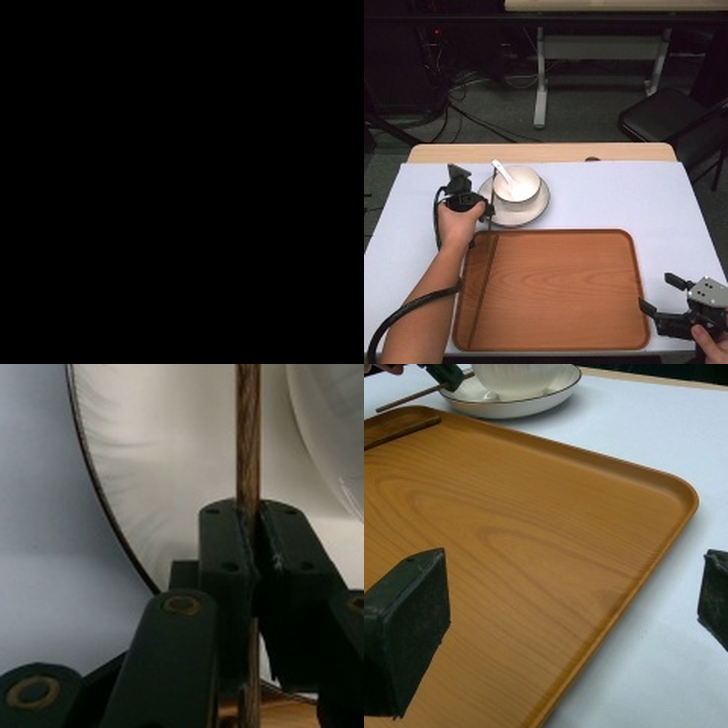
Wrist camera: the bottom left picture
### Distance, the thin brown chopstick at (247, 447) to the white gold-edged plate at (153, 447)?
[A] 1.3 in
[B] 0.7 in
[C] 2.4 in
[A]

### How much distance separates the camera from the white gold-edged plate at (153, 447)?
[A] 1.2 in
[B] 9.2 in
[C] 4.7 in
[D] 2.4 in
[C]

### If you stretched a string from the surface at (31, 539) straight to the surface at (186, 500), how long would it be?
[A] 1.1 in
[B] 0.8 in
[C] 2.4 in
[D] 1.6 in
[D]

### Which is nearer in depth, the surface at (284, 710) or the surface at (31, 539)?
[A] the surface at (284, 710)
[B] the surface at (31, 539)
[B]

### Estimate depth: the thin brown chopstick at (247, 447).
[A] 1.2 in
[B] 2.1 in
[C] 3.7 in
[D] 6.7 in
[C]

